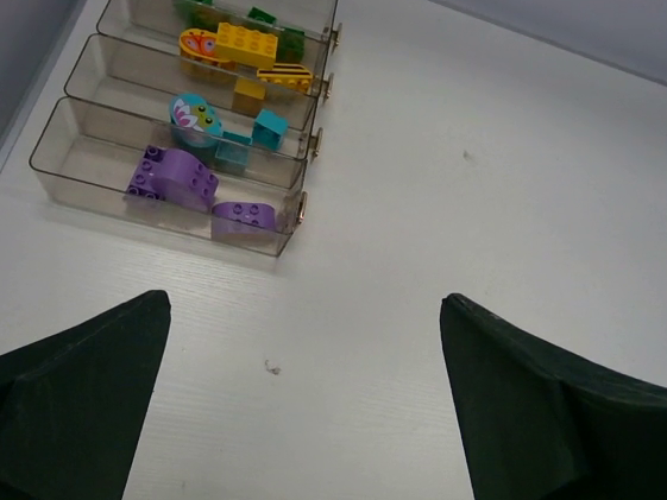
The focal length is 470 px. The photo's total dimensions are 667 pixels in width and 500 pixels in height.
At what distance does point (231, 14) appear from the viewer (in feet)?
1.592

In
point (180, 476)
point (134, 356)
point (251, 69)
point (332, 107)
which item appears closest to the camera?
point (134, 356)

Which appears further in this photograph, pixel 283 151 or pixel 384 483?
pixel 283 151

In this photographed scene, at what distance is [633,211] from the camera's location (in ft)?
2.049

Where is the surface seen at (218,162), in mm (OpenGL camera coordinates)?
(-113, 86, -451)

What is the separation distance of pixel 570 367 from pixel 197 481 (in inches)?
14.37

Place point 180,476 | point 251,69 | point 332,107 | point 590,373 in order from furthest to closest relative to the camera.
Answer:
point 332,107, point 251,69, point 180,476, point 590,373

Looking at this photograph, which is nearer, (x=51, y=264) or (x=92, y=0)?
(x=51, y=264)

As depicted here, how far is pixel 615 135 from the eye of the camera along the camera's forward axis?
0.670 meters

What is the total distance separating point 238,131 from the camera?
50.2 centimetres

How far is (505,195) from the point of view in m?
0.573

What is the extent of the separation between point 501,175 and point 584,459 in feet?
1.827

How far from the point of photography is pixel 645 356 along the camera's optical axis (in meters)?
0.543

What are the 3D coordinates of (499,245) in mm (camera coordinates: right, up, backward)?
(192, 6, -543)

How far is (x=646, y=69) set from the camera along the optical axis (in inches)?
30.24

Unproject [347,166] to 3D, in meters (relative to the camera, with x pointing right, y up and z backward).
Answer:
(0.016, 0.094, -0.524)

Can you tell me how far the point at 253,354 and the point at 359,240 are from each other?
162mm

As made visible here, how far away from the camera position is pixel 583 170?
626 millimetres

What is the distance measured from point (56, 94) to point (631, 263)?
69.2 centimetres

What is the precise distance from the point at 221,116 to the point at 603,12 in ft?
1.937

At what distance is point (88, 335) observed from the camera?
10.1cm

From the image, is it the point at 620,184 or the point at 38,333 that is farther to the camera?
the point at 620,184

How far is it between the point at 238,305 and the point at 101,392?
333 millimetres
